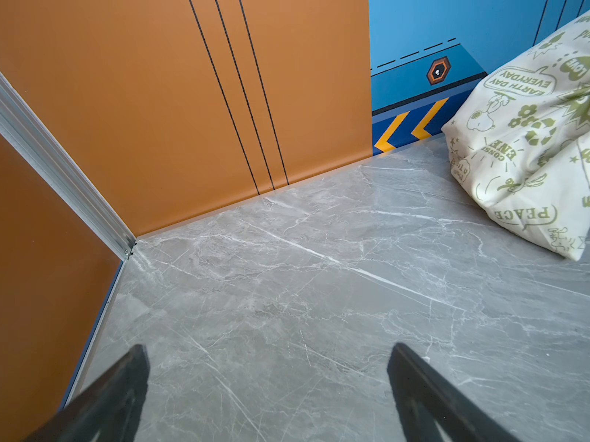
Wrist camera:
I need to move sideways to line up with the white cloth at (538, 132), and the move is 323 millimeters right.
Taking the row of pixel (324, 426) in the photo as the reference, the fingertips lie above it.
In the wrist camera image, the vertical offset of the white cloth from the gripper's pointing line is 40 millimeters up.
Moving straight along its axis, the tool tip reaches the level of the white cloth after 240 millimeters.
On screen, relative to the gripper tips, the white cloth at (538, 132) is higher.
